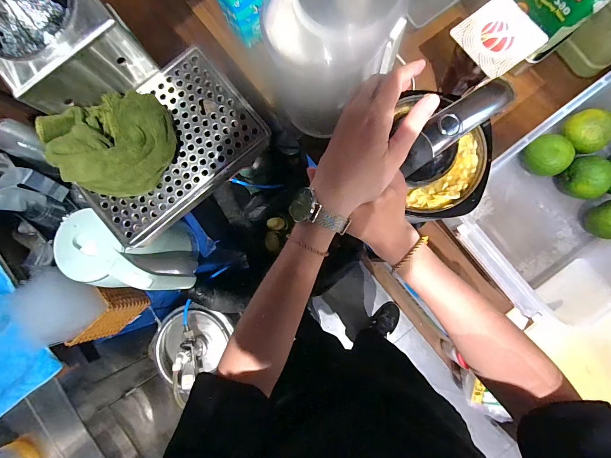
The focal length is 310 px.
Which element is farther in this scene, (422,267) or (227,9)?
(227,9)

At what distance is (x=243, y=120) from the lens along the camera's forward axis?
0.39 metres

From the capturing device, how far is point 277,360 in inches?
12.20

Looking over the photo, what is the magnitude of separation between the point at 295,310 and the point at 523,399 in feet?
0.74

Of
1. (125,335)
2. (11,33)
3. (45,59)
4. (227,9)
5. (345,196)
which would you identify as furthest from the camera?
(125,335)

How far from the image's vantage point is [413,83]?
0.61 m

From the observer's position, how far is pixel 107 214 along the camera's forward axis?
39.1 cm

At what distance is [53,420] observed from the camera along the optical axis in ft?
2.04

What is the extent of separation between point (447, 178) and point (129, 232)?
417mm

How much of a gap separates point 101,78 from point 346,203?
1.071ft

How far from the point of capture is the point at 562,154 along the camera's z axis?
51.2 cm

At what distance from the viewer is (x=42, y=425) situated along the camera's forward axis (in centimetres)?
61.2

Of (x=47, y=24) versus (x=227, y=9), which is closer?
(x=47, y=24)

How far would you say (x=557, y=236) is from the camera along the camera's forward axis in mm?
559

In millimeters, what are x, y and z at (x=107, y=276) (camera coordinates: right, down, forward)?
(-342, 83, 530)

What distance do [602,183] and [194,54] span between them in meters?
0.66

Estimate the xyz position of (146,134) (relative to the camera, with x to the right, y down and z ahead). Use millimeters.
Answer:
(-179, -107, 346)

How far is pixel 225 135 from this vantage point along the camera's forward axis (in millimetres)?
393

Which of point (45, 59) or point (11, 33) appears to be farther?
point (45, 59)

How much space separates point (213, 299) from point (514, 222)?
717 millimetres

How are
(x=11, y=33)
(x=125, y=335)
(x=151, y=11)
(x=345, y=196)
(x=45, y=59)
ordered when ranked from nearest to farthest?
(x=345, y=196)
(x=11, y=33)
(x=45, y=59)
(x=151, y=11)
(x=125, y=335)

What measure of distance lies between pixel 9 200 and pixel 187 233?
0.33 meters

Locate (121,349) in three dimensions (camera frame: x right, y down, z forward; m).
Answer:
(-0.509, 0.332, 0.848)
